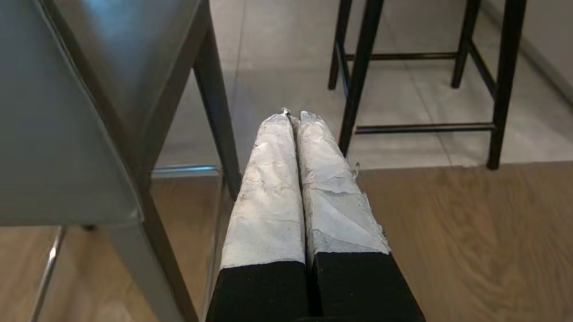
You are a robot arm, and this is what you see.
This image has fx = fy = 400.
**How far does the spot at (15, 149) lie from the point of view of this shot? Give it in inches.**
10.4 in

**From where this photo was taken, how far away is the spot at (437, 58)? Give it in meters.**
1.260 m

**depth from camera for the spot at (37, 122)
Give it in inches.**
9.9 in

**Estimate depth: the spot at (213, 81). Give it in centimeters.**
68.6 cm

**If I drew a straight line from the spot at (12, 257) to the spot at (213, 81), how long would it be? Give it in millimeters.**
704 mm

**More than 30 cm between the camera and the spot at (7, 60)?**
No

